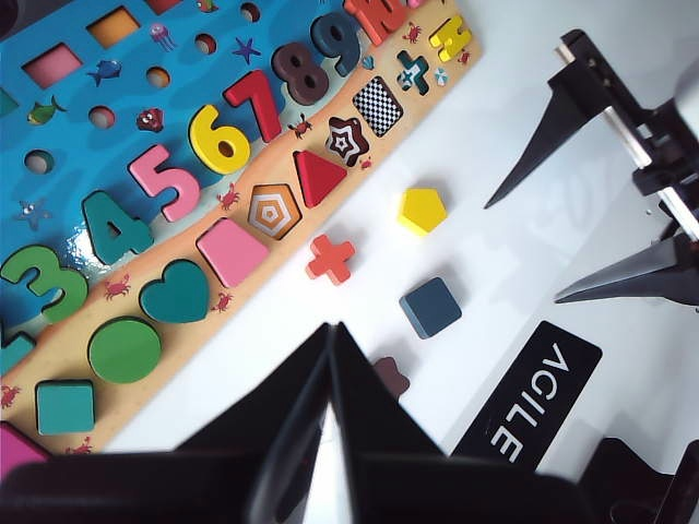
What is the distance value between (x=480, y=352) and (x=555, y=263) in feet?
0.339

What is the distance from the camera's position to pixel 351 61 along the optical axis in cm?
33.8

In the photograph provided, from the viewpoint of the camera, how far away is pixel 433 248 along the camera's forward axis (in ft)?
1.168

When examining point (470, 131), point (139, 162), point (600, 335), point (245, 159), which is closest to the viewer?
point (139, 162)

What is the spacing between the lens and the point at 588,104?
243 millimetres

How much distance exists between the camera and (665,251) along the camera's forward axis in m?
0.253

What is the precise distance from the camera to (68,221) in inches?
9.90

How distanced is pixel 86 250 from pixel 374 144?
0.195 meters

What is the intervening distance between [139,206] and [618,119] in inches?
9.81

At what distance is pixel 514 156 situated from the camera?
1.320ft

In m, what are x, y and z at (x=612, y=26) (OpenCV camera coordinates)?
(0.248, -0.231, 0.486)

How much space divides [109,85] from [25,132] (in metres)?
0.048

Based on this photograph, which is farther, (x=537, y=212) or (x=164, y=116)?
(x=537, y=212)

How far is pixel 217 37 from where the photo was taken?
297mm

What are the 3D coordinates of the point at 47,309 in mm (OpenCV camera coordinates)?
(-151, 22, 241)

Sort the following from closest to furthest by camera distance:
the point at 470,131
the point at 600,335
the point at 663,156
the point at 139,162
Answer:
the point at 663,156 < the point at 139,162 < the point at 470,131 < the point at 600,335

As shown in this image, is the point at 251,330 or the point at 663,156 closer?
the point at 663,156

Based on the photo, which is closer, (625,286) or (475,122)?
(625,286)

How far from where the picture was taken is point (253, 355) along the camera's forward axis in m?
0.297

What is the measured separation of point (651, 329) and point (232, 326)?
1.243 ft

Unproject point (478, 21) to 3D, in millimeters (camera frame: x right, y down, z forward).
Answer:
(104, -209, 430)

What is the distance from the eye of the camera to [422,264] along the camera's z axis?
349 mm

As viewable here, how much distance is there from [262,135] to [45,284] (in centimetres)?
14.4
